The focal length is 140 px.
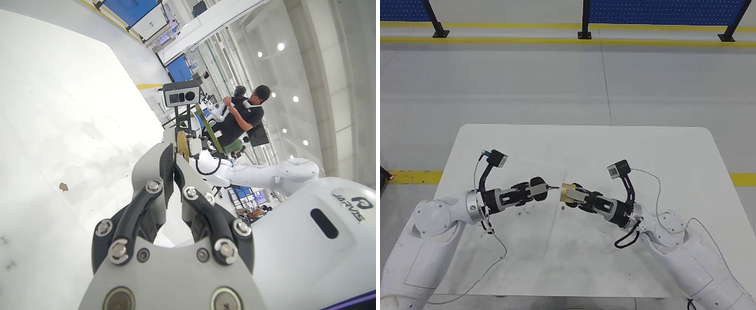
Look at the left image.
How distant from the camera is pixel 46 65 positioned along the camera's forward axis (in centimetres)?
26.5

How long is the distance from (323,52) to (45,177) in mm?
5241

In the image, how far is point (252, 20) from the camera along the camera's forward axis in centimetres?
391.4

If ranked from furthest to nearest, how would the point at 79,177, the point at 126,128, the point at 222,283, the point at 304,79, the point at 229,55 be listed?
the point at 229,55
the point at 304,79
the point at 126,128
the point at 79,177
the point at 222,283

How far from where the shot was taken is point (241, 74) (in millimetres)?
5102

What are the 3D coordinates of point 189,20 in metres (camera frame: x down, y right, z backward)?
(-4.476, 0.381, -4.375)

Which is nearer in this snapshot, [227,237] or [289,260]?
[227,237]

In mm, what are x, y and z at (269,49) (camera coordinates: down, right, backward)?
(-3318, 2856, -4103)

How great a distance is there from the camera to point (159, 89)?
3.711 m

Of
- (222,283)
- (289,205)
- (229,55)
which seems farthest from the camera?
(229,55)

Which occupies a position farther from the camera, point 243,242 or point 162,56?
point 162,56

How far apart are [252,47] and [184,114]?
6086 millimetres

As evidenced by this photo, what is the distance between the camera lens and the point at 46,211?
17.4 centimetres

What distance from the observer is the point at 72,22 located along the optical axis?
4.911 feet

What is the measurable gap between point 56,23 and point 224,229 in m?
2.231

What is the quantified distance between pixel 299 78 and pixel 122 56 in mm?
4828

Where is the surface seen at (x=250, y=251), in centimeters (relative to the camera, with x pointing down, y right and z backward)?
(4.3, 3.3, -6.2)

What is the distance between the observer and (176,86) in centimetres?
24.3

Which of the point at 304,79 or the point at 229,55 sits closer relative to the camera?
the point at 304,79

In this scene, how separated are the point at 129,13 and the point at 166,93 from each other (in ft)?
13.885

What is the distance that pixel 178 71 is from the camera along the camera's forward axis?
513.7cm

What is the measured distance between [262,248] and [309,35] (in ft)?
16.959

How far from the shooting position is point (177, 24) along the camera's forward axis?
4219 mm
